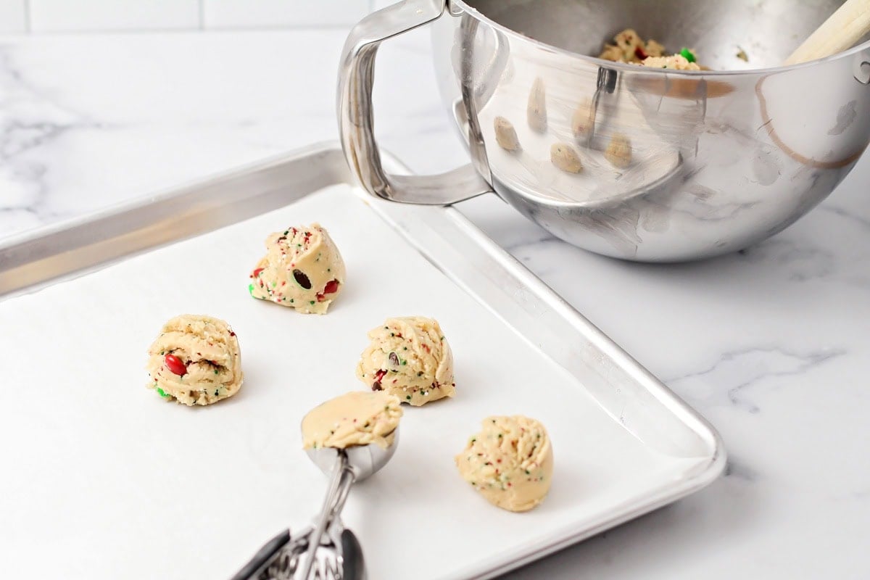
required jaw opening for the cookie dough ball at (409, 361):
0.043 m
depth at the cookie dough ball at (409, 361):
0.681 m
